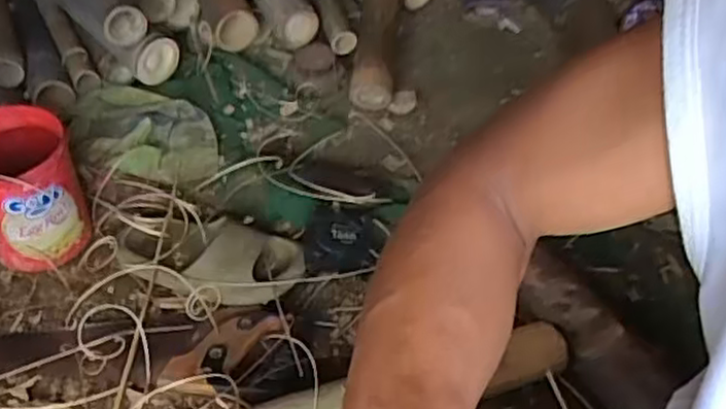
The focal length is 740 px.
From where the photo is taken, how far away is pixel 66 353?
2.640ft

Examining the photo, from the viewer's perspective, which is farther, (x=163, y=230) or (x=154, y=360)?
(x=163, y=230)

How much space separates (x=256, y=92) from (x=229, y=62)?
0.243ft

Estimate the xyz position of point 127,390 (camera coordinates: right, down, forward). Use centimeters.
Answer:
(-26.1, 20.6, 78.2)

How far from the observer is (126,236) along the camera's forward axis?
911 millimetres

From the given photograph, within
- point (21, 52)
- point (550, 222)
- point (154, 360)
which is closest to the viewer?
point (550, 222)

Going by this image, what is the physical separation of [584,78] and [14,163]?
773mm

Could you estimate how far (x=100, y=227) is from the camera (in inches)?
37.12

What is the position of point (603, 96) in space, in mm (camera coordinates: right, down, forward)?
(100, -44, 327)

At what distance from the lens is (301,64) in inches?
43.61

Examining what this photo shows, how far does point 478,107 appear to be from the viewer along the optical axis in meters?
1.133

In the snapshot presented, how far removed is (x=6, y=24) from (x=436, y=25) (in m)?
0.667

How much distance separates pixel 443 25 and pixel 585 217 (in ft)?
3.125

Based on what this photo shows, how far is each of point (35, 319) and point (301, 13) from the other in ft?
1.857

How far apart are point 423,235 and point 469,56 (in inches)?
35.93

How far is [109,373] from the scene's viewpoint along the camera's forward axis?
789 mm

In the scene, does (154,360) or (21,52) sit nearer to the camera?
(154,360)

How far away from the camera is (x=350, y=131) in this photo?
1.093 metres

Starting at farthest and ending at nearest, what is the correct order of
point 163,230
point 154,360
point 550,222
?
1. point 163,230
2. point 154,360
3. point 550,222

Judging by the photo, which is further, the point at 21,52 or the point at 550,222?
the point at 21,52

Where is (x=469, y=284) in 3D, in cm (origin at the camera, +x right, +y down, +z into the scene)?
(5.0, 4.0, 35.9)

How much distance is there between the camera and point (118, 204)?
0.971m

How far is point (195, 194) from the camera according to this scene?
99.2 centimetres
